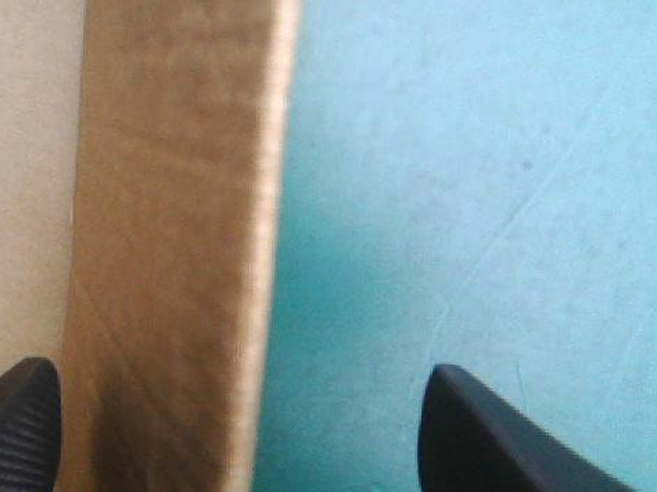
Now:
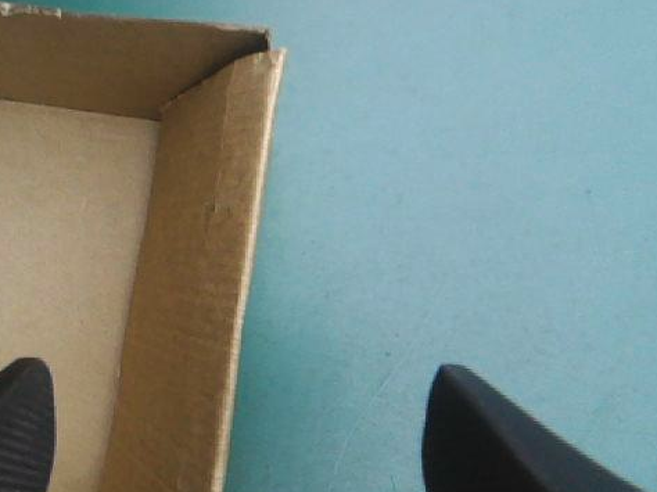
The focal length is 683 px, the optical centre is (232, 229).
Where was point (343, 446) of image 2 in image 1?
[439, 321]
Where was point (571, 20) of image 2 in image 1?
out of view
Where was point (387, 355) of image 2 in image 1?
[525, 169]
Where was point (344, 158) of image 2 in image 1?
out of view
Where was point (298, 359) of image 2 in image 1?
[367, 181]
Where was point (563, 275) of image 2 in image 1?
out of view
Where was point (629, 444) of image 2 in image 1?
out of view
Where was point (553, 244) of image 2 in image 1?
out of view
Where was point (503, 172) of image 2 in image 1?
out of view
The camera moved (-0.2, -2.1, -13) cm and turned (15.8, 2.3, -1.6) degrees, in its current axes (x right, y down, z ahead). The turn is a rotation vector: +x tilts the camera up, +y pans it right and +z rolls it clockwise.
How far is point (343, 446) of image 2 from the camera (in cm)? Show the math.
Same point in image 1: (439, 321)
Lens distortion: small
Without the rotation = (439, 321) rotated by (-15.8, -2.3, 1.6) degrees = (419, 529)
Disparity in y = 529 - 446 = 83 px
Pixels from centre = 529 - 229 = 300 px
Depth = (focal length * move down - pixels from centre * move ahead) / disparity = (683 * (-2.1) - 300 * (-13)) / 83 = (-1434.3 - (-3900)) / 83 = 2465.7 / 83 = 29.7 cm
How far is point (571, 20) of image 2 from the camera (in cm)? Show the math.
Same point in image 1: out of view, so can't triangulate
Estimated depth ~ 32.7 cm
